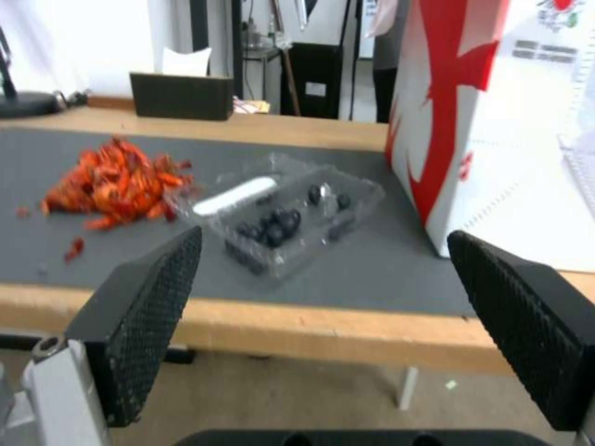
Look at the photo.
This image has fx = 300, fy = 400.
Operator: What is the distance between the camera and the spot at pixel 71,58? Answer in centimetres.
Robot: Looks like 80.1 cm.
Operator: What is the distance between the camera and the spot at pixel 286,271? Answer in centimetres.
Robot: Looks like 29.4 cm.
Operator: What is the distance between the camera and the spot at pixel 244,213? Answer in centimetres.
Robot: Looks like 36.5 cm.
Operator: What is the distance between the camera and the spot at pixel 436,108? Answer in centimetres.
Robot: Looks like 33.3 cm.
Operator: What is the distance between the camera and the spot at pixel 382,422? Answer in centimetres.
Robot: Looks like 102.2 cm.
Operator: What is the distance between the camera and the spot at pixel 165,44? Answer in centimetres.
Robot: Looks like 84.0 cm.
